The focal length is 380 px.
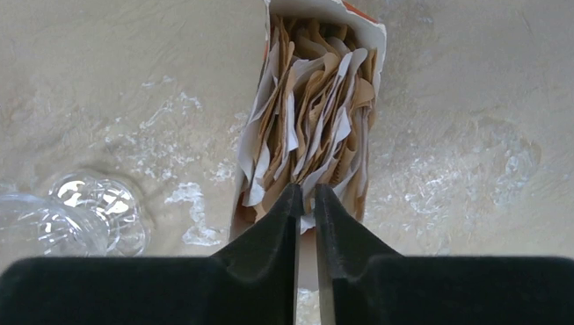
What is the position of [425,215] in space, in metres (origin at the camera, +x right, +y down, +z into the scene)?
(0.116, 0.044, 0.311)

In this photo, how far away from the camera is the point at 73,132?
0.33 meters

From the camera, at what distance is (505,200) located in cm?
30.2

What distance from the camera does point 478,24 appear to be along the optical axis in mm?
276

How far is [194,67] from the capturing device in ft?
1.00

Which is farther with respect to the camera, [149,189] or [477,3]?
[149,189]

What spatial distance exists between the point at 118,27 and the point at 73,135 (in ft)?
0.32

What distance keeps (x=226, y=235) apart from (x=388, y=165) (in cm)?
15.0

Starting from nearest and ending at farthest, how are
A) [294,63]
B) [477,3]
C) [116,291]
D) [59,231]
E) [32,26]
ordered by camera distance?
[116,291], [294,63], [477,3], [32,26], [59,231]

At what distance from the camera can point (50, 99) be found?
32.3 cm

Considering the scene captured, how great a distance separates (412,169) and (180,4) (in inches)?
8.83

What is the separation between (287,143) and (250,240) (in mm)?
75

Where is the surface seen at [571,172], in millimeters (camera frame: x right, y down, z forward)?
(230, 8, 291)

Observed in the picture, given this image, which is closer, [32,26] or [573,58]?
[573,58]

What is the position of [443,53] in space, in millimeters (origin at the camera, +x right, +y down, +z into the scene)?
(120, -84, 283)

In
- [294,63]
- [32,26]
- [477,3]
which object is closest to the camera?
[294,63]

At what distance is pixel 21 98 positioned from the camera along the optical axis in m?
0.33

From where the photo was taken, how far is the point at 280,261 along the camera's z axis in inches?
3.05

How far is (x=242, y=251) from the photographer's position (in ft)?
0.27

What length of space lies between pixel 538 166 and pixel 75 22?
0.39 metres

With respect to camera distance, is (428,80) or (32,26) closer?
(428,80)

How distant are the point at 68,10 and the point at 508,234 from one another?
0.40 m

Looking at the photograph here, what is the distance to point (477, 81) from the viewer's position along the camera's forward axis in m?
0.28
